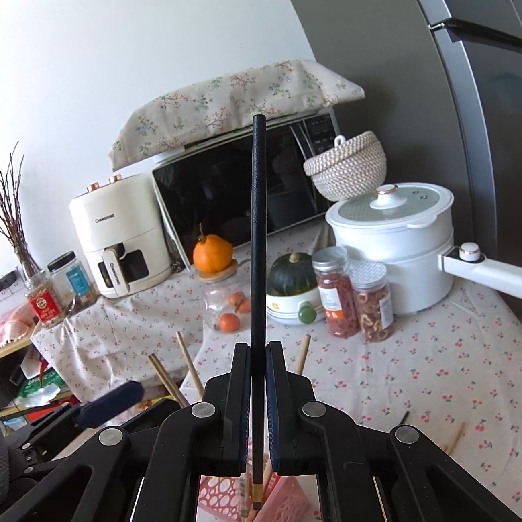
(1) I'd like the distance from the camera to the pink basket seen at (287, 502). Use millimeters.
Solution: About 210 mm
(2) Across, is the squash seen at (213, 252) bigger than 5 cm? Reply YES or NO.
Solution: YES
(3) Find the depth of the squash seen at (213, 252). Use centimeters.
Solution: About 56.9 cm
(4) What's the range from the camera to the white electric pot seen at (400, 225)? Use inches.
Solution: About 15.4 in
